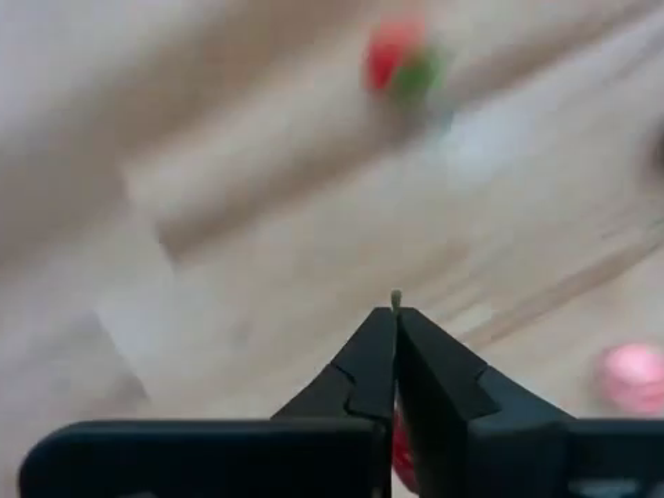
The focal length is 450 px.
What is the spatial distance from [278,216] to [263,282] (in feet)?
0.097

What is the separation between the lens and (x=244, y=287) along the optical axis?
0.197 m

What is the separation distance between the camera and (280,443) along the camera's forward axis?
35 millimetres

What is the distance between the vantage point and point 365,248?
0.645 feet

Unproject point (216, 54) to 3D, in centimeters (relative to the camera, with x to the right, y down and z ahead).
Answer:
(-4.6, -7.8, 18.4)

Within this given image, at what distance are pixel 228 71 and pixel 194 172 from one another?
4.3 cm

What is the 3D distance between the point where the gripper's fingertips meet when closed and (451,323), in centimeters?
10.3

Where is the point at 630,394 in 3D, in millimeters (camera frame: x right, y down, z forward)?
(132, 65, 188)

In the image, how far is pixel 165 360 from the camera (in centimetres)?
19.9

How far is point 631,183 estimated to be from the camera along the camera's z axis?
19.8cm

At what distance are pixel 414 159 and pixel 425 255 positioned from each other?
42mm

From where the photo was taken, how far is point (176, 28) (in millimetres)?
182

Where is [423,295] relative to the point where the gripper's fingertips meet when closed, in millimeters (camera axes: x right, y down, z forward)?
(24, 1, 92)

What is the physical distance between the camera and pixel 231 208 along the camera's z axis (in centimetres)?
19.2

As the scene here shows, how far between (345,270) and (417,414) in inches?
4.64

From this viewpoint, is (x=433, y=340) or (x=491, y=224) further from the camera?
(x=491, y=224)

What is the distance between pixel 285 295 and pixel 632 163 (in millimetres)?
169

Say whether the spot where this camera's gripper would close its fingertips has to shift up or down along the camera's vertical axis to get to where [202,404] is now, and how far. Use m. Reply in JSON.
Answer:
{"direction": "down", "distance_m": 0.049}

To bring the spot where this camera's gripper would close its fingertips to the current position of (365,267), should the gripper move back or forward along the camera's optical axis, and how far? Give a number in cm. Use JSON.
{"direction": "forward", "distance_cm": 8.9}

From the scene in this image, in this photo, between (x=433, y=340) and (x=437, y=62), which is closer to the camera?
(x=433, y=340)

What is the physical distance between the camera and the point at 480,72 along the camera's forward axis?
0.189 meters

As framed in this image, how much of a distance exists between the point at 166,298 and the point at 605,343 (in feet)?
0.671

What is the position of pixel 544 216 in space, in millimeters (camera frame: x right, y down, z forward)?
(97, -15, 198)

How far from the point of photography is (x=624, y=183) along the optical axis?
0.197m

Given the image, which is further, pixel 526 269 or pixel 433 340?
pixel 526 269
